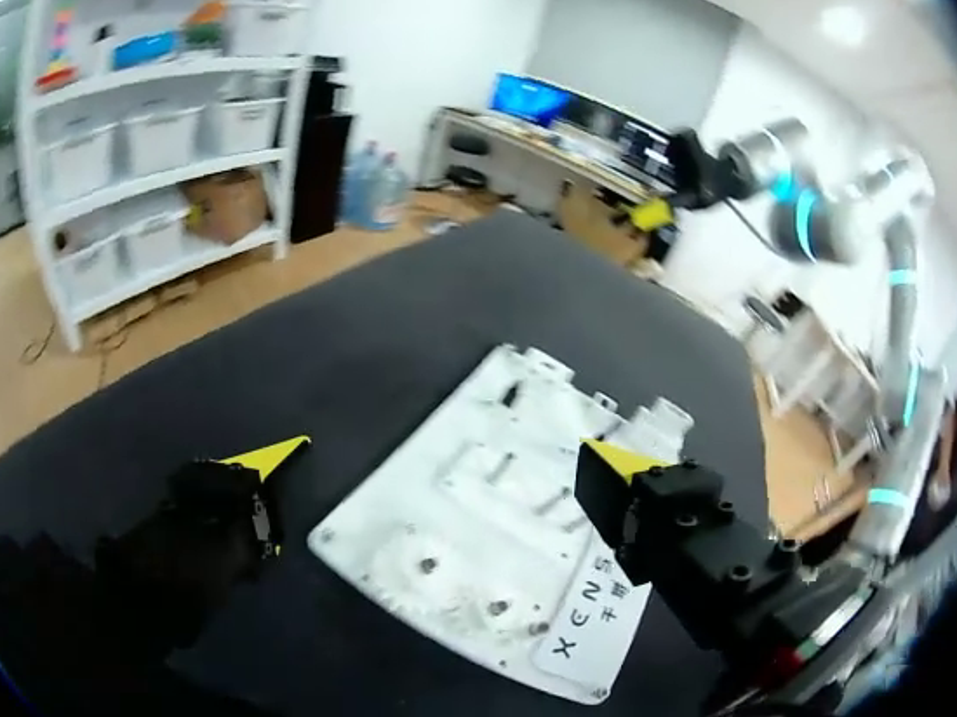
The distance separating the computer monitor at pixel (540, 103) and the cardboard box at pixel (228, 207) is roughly 247.3cm.
